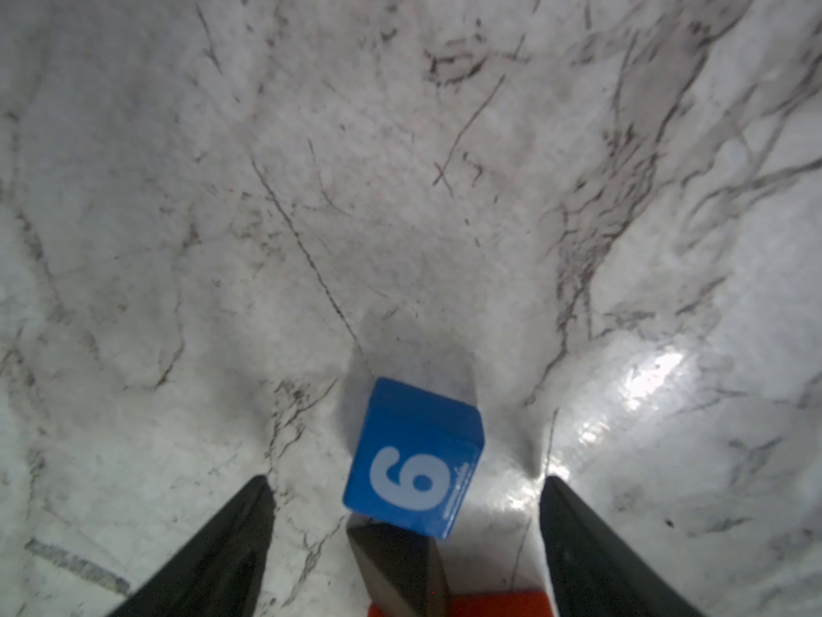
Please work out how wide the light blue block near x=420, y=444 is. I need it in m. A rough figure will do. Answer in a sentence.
The breadth of the light blue block near x=420, y=444 is about 0.03m.
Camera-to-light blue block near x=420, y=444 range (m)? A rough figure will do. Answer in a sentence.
In this image, the depth of the light blue block near x=420, y=444 is roughly 0.09m.
